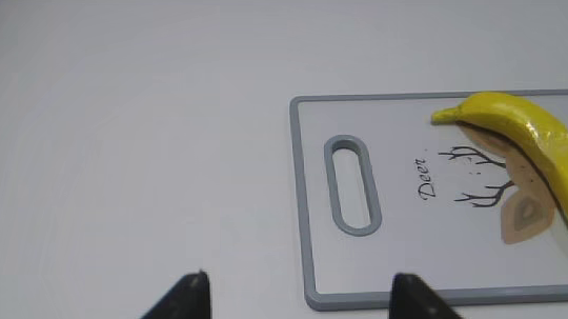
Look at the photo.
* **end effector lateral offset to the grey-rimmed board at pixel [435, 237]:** right by 11.4 centimetres
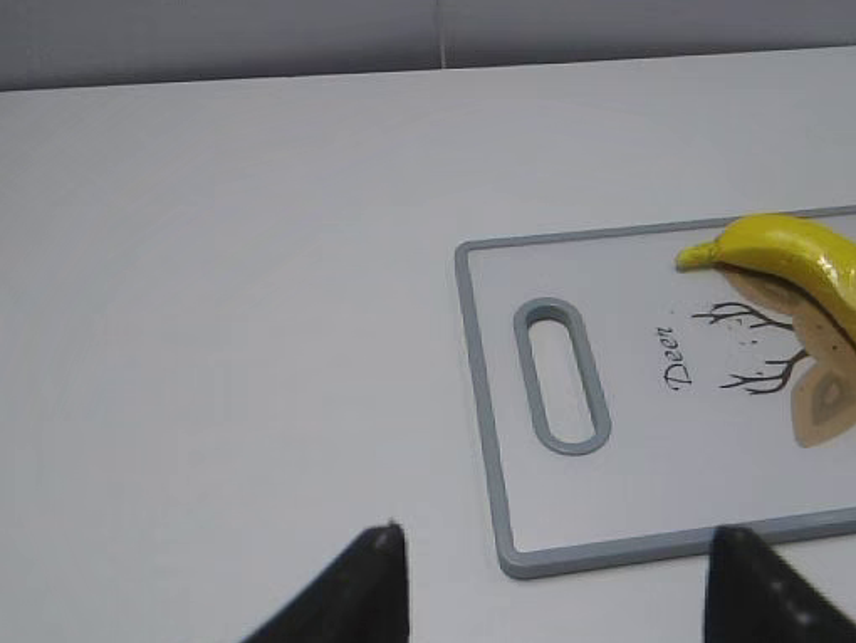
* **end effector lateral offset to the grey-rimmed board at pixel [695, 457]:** right by 7.5 centimetres
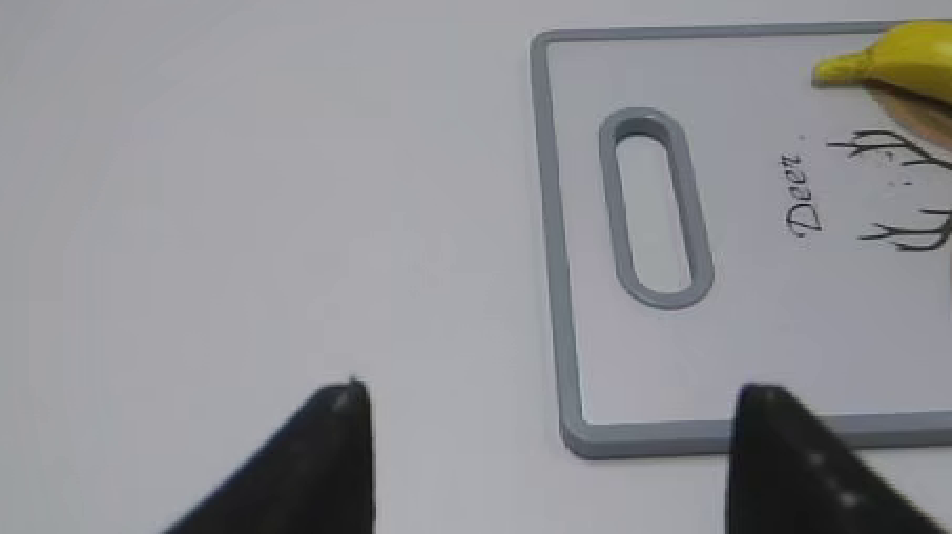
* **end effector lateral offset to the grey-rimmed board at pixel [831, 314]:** right by 11.7 centimetres
